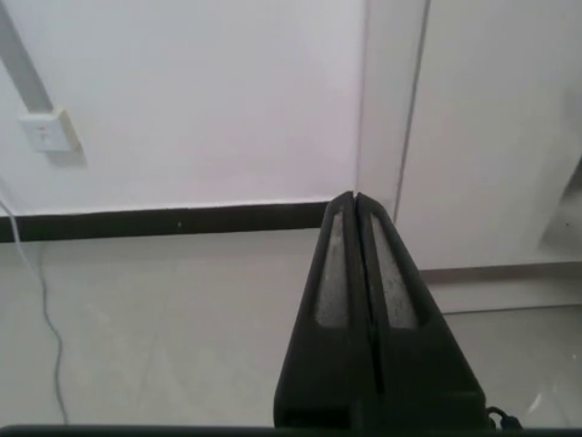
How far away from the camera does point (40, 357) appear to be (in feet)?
2.193

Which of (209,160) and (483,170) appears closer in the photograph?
(483,170)

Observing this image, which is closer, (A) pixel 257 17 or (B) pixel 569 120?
(B) pixel 569 120

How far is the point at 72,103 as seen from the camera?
0.668 m

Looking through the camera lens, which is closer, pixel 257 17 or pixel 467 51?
pixel 467 51

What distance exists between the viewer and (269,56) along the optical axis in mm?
624

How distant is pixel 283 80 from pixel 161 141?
0.238m

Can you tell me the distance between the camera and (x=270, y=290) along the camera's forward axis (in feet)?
2.409

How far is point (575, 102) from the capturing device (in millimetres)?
417

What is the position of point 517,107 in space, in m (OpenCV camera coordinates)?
(0.248, -0.122, 0.417)

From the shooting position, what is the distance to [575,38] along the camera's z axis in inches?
14.66

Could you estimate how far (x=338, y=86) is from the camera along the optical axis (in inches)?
25.77

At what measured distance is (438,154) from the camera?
451 millimetres

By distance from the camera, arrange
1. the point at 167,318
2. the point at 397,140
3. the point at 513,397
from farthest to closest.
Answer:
the point at 167,318 → the point at 513,397 → the point at 397,140

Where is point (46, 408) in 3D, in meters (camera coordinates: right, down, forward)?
(-0.358, 0.280, 0.608)

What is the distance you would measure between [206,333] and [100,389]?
0.173 metres

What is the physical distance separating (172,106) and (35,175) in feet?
0.970

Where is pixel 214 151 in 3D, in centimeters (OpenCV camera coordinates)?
(-13.6, -12.0, 72.6)

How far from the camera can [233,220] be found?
81.7 cm

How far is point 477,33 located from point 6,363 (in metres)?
0.808

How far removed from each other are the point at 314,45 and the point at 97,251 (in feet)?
1.886

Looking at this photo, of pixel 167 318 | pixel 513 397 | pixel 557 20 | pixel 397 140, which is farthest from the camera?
pixel 167 318

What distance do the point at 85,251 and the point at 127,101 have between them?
0.333 metres
